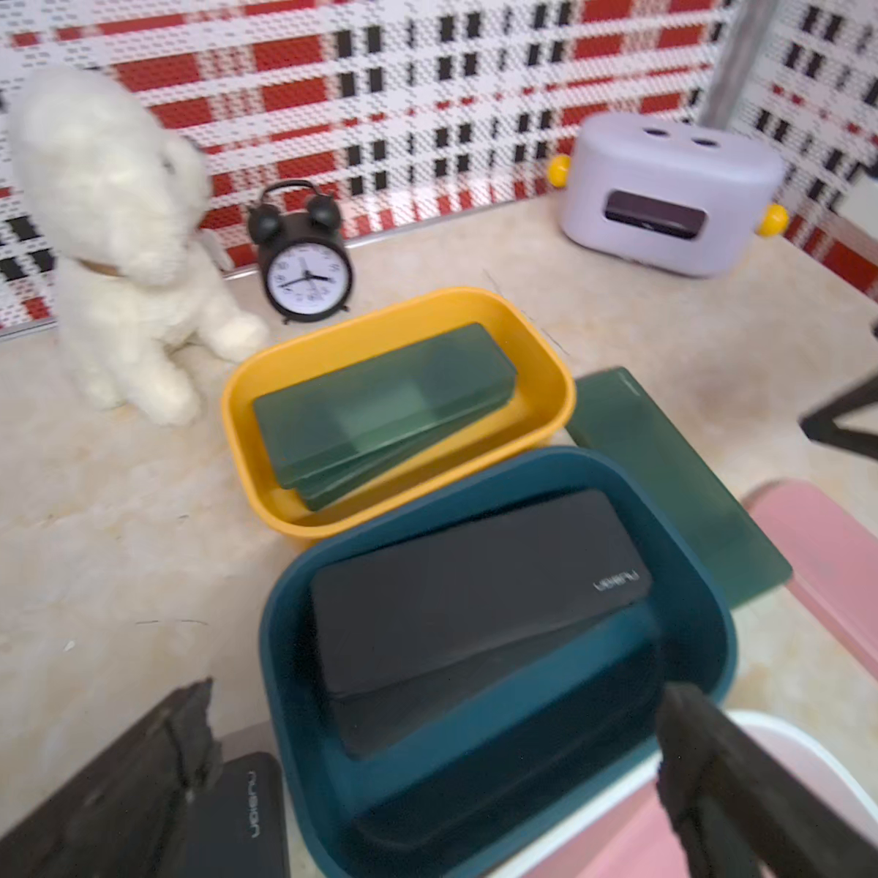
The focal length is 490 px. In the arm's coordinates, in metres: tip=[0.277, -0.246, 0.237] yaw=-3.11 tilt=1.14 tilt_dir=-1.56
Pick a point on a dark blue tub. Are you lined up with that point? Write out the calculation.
Dark blue tub: at (433, 809)
Spot straight below the gripper: (416, 802)
Gap right in the picture ≈ 0.009 m
Gap up in the picture ≈ -0.002 m
Picture right, in the arm's axes = (cos(yaw), sin(yaw)) = (cos(-3.11), sin(-3.11)) = (-1.000, -0.032)
Picture up, in the arm's axes = (-sin(yaw), cos(yaw)) = (0.032, -1.000)
Move = gap right · picture right + gap up · picture up = 0.009 · (-1.000, -0.032) + (-0.002) · (0.032, -1.000) = (-0.009, 0.002) m
Goal = tip + move = (0.277, -0.246) + (-0.009, 0.002) = (0.268, -0.244) m
Distance to move = √((-0.009)² + 0.002²) = 0.009 m
Lined up (within 0.02 m)? 0.009 < 0.02, so yes
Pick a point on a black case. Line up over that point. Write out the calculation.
Black case: at (438, 598)
Spot straight below the gripper: (416, 802)
Gap right in the picture ≈ 0.012 m
Gap up in the picture ≈ 0.086 m
Picture right, in the arm's axes = (cos(yaw), sin(yaw)) = (cos(-3.11), sin(-3.11)) = (-1.000, -0.032)
Picture up, in the arm's axes = (-sin(yaw), cos(yaw)) = (0.032, -1.000)
Move = gap right · picture right + gap up · picture up = 0.012 · (-1.000, -0.032) + 0.086 · (0.032, -1.000) = (-0.009, -0.086) m
Goal = tip + move = (0.277, -0.246) + (-0.009, -0.086) = (0.268, -0.332) m
Distance to move = √((-0.009)² + (-0.086)²) = 0.086 m
Lined up before moving (within 0.02 m)? 0.086 ≥ 0.02, so no
